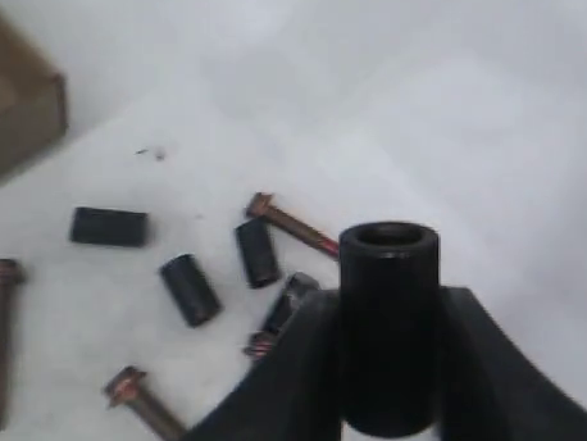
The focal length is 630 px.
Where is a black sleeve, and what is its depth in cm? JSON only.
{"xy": [391, 266], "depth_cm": 10.3}
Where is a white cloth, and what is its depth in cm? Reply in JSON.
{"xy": [508, 72], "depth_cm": 49.4}
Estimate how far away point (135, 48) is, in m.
0.40
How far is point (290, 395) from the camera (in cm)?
8.0
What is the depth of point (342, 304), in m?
0.11
